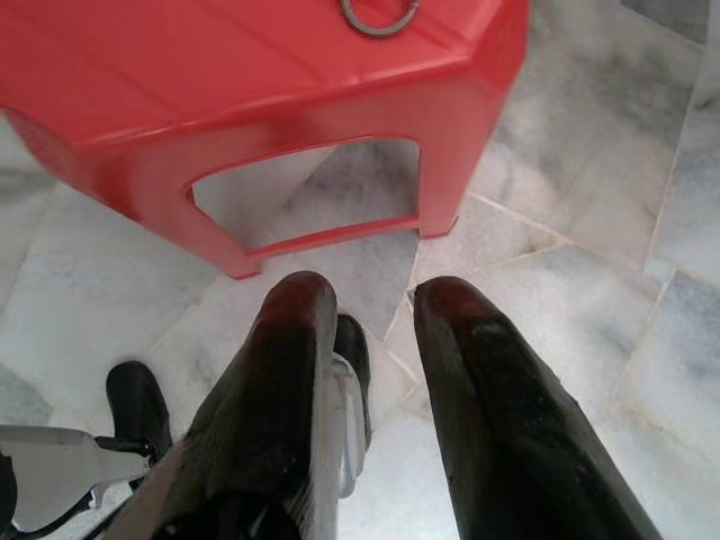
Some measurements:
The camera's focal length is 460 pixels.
What's the front-to-back distance from pixel (329, 111) to pixel (451, 195), relative to the camera? Answer in cm. Answer in JSON.
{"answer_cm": 19.0}
Distance, pixel (605, 29) to pixel (622, 195)? Answer in cm. Answer in JSON.
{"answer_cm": 23.3}
What is the true 3D distance from pixel (329, 111) to pixel (597, 289)? Answer in cm. Answer in JSON.
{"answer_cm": 54.8}
